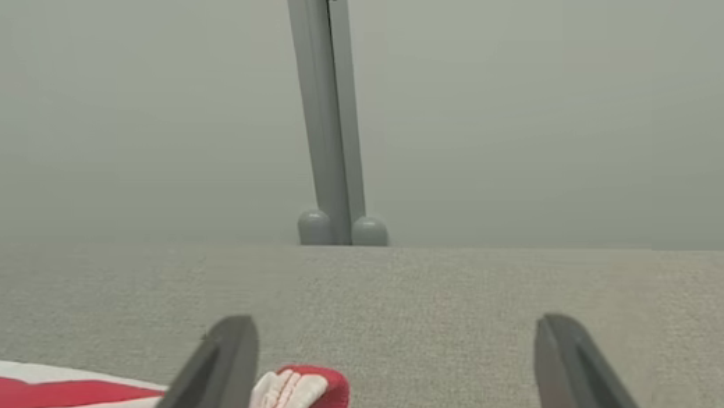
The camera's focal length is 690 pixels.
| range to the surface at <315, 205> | 0.797 meters |
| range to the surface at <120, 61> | 0.756 meters |
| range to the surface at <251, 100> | 0.751 meters |
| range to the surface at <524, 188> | 0.721 meters |
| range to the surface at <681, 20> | 0.622 meters |
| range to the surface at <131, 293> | 0.414 meters |
